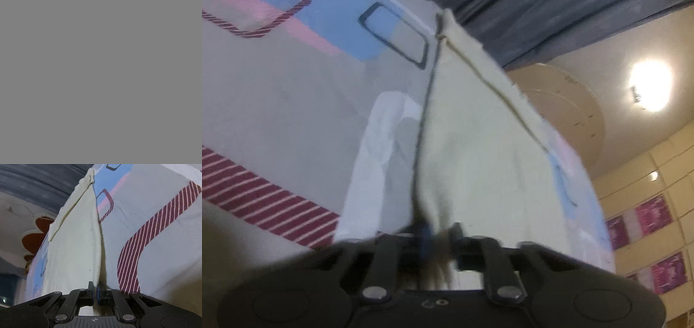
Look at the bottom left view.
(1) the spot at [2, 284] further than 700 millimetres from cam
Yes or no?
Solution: yes
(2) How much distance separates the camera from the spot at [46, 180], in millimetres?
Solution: Close to 1122 millimetres.
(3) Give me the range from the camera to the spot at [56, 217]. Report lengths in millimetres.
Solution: Depth: 1582 millimetres.
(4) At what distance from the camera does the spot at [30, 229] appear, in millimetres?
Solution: I'd estimate 1642 millimetres.
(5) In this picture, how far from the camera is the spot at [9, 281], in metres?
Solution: It's about 1.739 metres away.
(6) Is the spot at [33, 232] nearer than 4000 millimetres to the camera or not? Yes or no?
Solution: yes
